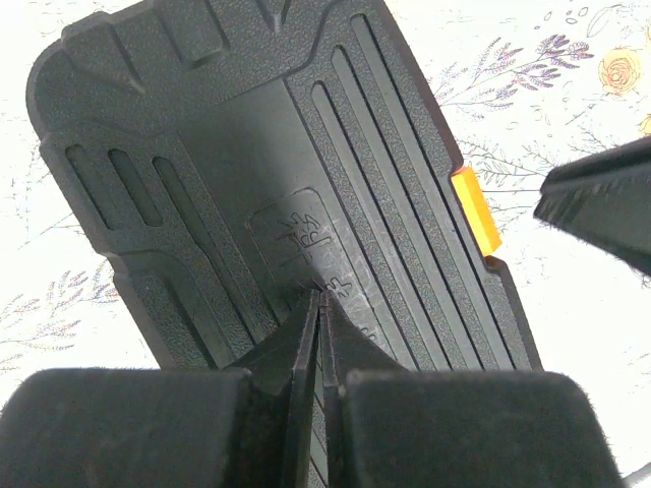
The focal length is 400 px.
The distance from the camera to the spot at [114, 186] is 0.13 metres.
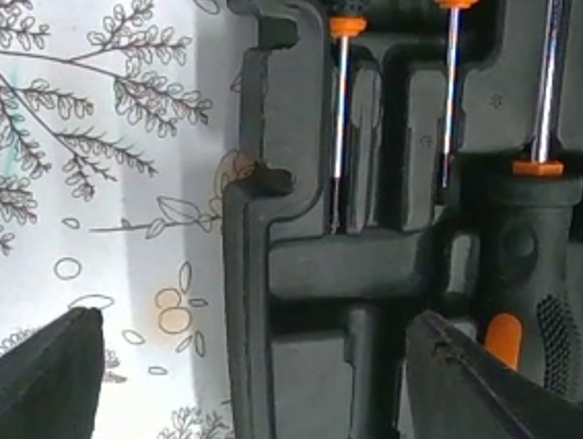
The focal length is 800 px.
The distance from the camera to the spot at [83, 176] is 0.20 metres.
